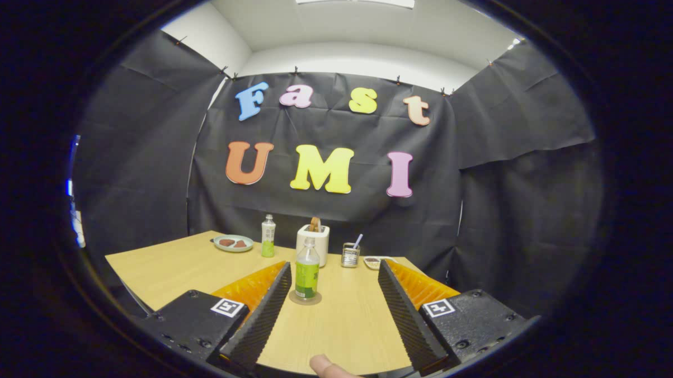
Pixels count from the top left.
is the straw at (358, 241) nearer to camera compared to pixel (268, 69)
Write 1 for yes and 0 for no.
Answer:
1
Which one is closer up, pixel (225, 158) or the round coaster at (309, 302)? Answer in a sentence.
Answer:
The round coaster at (309, 302) is nearer.
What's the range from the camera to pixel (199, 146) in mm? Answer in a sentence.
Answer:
Pixel (199, 146) sits about 967 mm away.
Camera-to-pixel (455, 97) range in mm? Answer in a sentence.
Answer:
It's roughly 1027 mm from the lens.
